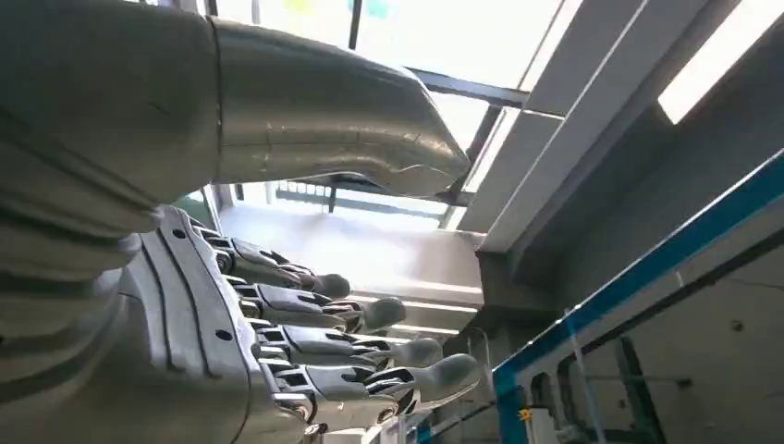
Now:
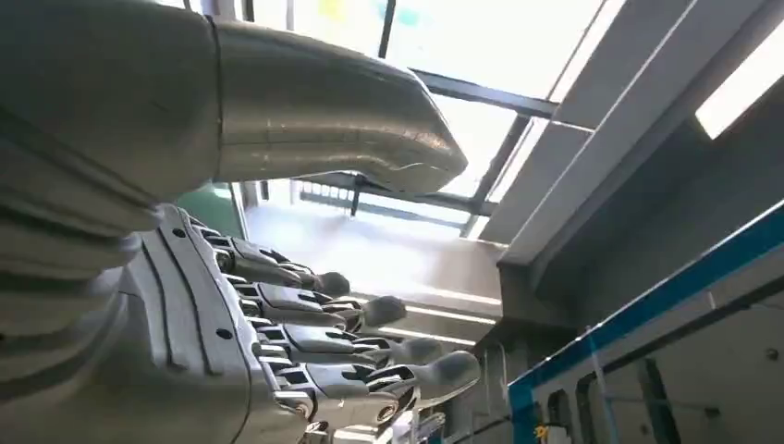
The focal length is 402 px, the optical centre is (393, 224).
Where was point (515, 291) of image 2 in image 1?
[495, 279]
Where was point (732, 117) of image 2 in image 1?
[693, 103]
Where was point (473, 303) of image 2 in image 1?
[455, 293]
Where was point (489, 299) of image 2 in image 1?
[470, 288]
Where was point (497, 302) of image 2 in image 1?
[478, 290]
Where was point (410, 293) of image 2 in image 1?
[393, 287]
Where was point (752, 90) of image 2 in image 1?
[708, 76]
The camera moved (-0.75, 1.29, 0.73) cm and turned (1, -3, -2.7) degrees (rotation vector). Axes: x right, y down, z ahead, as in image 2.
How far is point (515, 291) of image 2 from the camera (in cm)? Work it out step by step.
In image 1: (495, 279)
Lens distortion: small
With the camera's turn undone = (495, 279) rotated by (-1, 3, 2.7) degrees = (515, 292)
Disparity in y = 292 − 291 = 1 px, too small to triangulate
Depth by eye ≈ 582.7 cm
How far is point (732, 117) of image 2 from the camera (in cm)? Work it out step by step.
In image 1: (693, 103)
Lens distortion: small
With the camera's turn undone = (693, 103) rotated by (-1, 3, 2.7) degrees = (731, 121)
Disparity in y = 121 − 117 = 4 px, too small to triangulate
Depth by eye ≈ 193.7 cm
